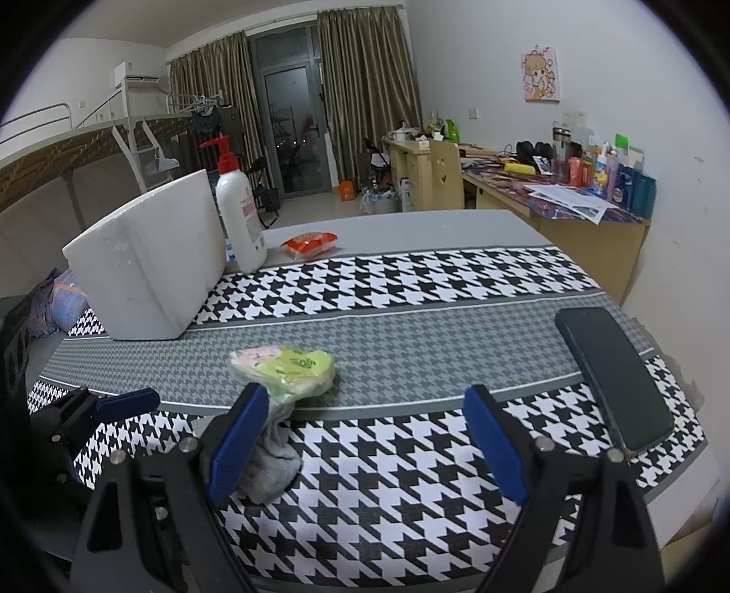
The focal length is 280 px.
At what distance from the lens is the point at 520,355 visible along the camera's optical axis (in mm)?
206

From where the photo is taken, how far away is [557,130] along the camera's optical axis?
0.671 meters

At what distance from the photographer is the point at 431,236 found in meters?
0.399

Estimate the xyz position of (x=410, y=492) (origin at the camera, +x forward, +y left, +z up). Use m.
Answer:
(0.136, -0.026, -0.105)

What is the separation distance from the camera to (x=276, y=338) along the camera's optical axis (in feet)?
0.837

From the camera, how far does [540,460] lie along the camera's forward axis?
6.2 cm

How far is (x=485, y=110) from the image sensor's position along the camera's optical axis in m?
1.425

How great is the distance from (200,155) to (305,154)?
4.940 ft

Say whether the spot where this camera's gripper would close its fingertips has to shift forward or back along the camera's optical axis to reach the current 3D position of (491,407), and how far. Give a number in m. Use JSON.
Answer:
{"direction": "back", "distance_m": 0.039}

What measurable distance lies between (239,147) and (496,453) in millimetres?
3836

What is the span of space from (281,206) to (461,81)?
2.652 meters

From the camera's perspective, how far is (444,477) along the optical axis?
14.0cm

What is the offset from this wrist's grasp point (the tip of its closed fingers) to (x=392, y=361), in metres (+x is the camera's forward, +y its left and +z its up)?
(0.091, -0.020, -0.004)

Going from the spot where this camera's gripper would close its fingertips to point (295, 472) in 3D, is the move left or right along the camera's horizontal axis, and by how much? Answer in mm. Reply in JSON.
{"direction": "left", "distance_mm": 45}

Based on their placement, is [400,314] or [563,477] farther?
[400,314]

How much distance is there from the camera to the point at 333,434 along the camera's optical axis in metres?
0.173

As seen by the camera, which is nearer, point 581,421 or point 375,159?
point 581,421

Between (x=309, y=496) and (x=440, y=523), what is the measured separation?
78 millimetres

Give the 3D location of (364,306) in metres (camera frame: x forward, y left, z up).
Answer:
(0.280, 0.001, 0.004)

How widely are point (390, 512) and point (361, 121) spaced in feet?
12.325

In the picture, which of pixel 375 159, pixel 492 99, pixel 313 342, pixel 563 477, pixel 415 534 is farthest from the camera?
pixel 375 159

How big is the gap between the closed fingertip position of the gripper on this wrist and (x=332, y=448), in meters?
0.067

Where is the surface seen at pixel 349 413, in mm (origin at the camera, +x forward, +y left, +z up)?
(185, 11, -71)

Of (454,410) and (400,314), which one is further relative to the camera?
(400,314)

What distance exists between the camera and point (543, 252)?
1.126 ft

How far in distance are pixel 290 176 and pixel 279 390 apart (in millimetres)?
3984

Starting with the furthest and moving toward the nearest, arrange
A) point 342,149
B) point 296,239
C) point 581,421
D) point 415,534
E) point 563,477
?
1. point 342,149
2. point 296,239
3. point 581,421
4. point 415,534
5. point 563,477
